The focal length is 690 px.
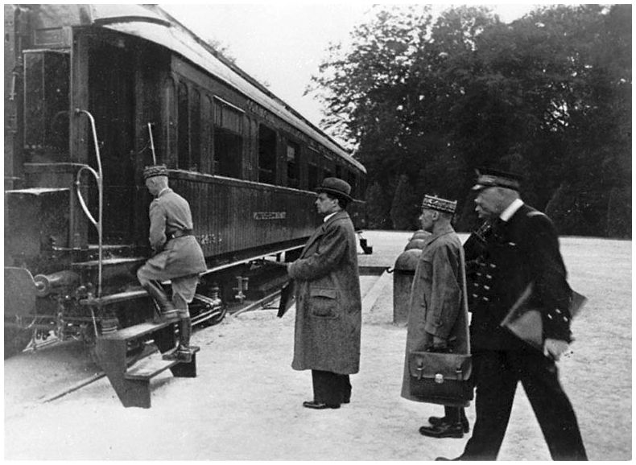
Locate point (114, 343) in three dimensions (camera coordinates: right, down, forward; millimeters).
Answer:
(-1452, 790, 4957)

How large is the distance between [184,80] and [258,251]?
3.67 m

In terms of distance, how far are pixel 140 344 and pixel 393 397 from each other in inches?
90.8

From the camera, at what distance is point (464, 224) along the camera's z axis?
27312 millimetres

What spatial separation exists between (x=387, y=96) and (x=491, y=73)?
3052 millimetres

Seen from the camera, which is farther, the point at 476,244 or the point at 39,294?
the point at 39,294

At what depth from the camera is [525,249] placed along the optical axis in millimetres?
3656

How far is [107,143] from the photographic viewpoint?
627 cm

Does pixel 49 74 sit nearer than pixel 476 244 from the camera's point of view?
No

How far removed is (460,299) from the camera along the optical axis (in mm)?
4348

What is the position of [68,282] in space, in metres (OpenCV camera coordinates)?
(-1.95, 0.39, 5.43)

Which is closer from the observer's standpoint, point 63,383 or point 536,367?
point 536,367

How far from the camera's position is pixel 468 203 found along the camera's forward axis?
931 inches

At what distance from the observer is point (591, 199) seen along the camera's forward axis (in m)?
14.2

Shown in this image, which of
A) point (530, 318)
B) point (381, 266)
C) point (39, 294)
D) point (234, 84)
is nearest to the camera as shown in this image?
point (530, 318)

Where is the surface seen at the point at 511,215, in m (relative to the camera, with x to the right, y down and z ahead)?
(1.05, -0.09, 3.77)

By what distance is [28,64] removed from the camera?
545 cm

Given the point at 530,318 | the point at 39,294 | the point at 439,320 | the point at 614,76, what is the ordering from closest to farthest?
1. the point at 530,318
2. the point at 439,320
3. the point at 39,294
4. the point at 614,76

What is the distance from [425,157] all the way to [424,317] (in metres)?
12.1

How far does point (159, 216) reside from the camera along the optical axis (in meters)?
5.79

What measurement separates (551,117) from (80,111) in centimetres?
763

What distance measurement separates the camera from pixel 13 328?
6.13m

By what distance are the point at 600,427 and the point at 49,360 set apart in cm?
462
